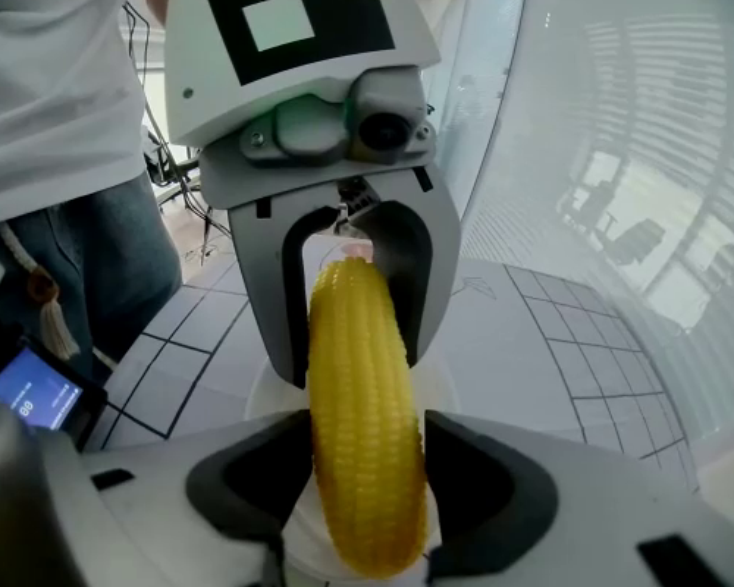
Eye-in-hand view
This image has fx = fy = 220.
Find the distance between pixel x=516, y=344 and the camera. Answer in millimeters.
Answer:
180
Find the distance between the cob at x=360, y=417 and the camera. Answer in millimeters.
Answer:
96
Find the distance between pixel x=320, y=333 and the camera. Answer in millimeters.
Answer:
116
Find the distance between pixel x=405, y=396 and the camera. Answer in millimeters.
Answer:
106
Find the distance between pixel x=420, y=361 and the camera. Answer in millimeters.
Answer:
149
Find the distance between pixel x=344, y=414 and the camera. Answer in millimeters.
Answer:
97
